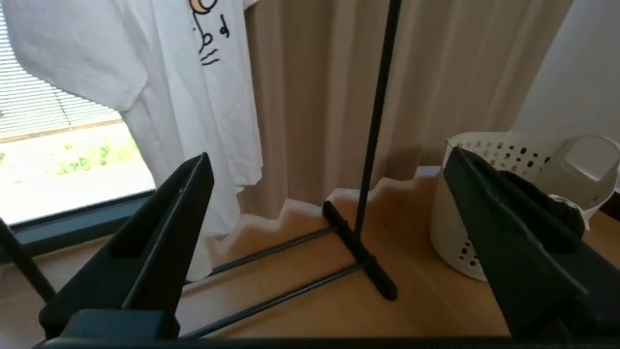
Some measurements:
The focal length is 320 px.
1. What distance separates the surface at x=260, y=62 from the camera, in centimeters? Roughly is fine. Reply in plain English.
Seen from the camera, the surface at x=260, y=62 lies at a depth of 73 centimeters.
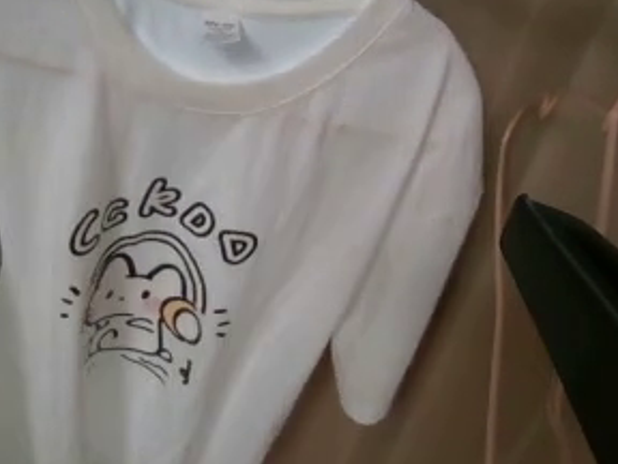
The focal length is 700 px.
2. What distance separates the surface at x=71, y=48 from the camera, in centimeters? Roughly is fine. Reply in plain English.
Seen from the camera, the surface at x=71, y=48 lies at a depth of 45 centimeters.
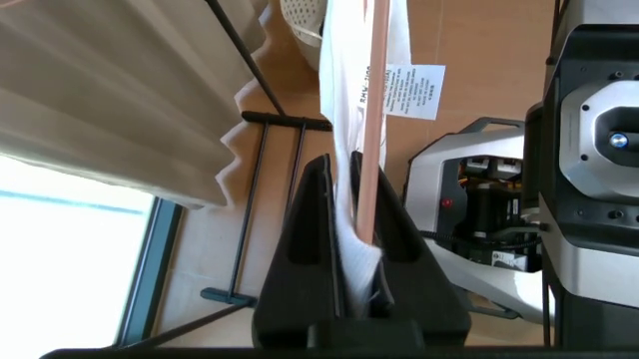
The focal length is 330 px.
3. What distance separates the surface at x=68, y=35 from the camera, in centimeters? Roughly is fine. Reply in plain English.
Seen from the camera, the surface at x=68, y=35 lies at a depth of 61 centimeters.
